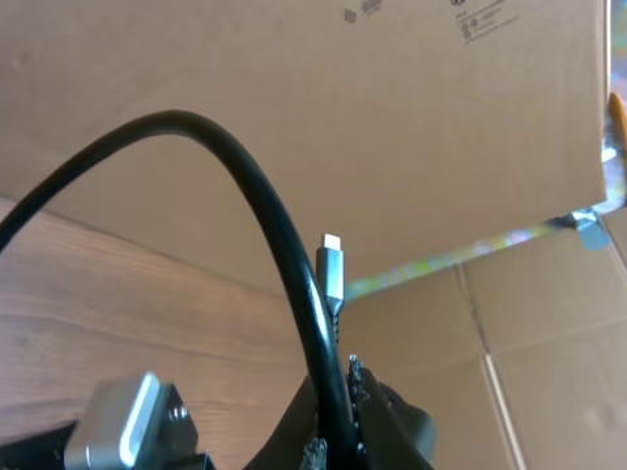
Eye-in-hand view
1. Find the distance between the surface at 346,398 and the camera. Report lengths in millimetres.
Roughly 75 millimetres from the viewpoint.
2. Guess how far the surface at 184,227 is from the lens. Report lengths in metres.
About 0.740 metres.
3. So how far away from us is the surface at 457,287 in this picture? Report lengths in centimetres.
Depth: 96.2 centimetres.
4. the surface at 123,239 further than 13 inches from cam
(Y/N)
Y
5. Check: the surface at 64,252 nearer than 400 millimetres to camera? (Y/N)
N
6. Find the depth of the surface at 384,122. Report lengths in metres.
0.556 metres from the camera.
